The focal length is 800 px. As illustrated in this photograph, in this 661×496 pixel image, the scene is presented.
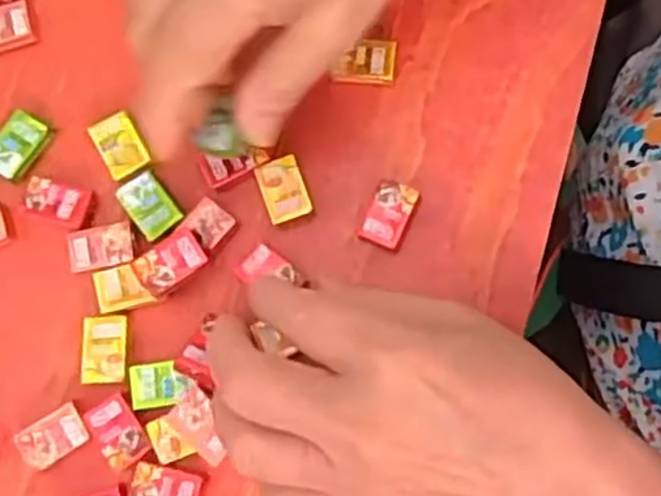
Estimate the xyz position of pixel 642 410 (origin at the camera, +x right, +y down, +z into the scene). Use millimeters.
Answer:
(147, 77, 364)

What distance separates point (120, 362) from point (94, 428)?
0.084 ft

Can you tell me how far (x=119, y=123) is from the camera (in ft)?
1.09

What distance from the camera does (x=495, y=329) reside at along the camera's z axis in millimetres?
267

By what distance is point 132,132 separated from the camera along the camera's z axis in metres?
0.33

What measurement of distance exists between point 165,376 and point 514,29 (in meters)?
0.20

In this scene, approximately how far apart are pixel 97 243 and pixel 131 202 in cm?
2.0

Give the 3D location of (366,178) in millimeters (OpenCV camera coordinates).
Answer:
(15, -28, 322)

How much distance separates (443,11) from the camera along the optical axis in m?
0.33

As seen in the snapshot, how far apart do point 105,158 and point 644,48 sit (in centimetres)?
30.3

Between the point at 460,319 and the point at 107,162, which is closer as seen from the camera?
the point at 460,319

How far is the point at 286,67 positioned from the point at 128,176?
0.09 metres

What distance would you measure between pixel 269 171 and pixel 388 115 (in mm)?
54

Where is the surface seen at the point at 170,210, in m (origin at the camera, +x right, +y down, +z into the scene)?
(-0.062, -0.015, 0.323)

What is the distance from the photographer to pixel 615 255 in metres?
0.37

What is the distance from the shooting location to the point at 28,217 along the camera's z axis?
13.15 inches

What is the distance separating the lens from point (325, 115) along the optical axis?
0.33 meters

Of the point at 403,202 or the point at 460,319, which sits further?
the point at 403,202

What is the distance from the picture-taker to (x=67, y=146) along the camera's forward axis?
1.108 feet

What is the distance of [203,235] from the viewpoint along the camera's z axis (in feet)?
1.04

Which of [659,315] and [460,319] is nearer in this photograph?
[460,319]
